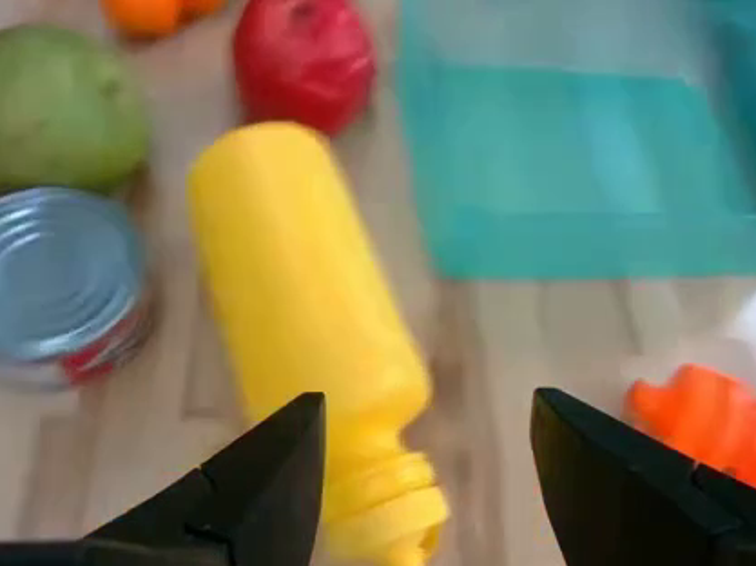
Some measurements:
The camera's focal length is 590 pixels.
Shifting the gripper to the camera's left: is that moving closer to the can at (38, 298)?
yes
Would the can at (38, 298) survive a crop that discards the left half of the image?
no
